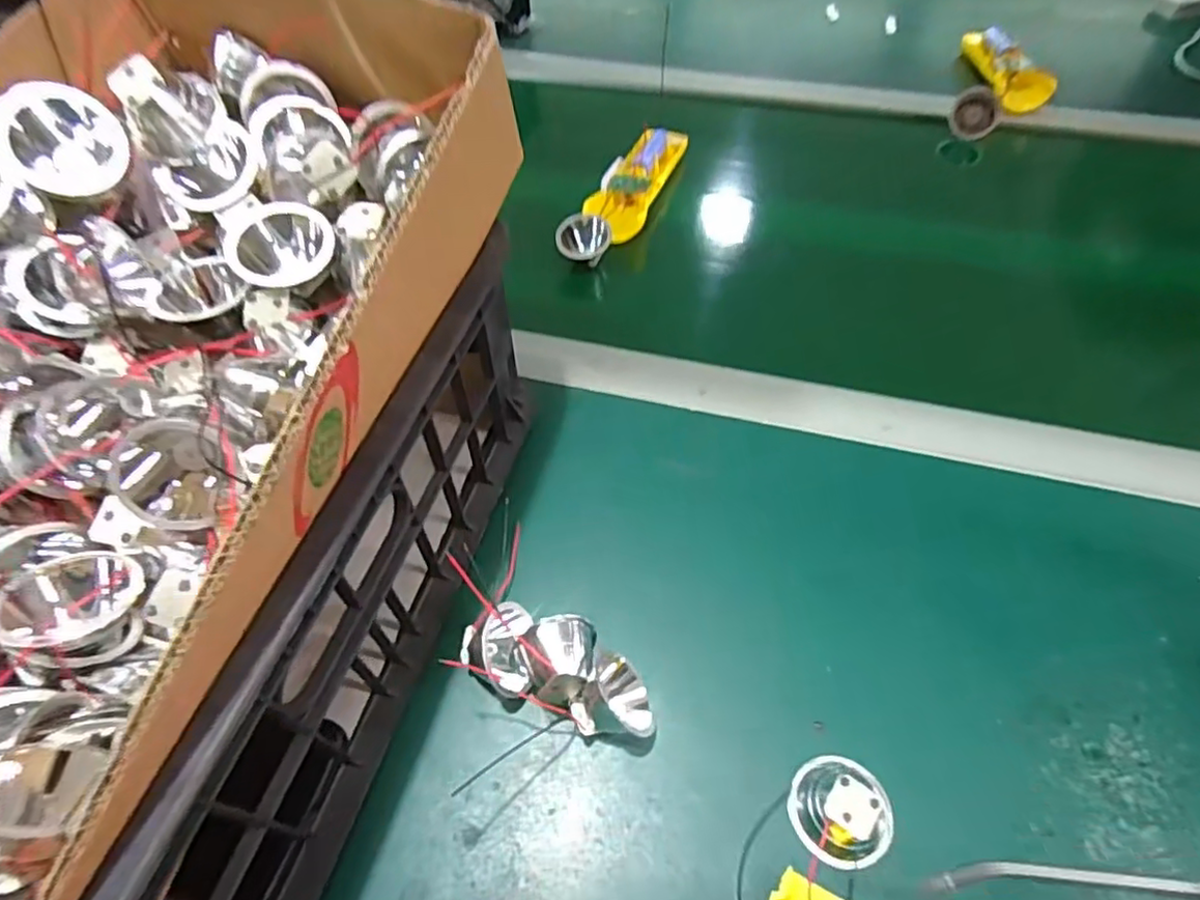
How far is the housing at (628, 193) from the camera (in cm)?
58.1
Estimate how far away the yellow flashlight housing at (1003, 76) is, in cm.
68.9
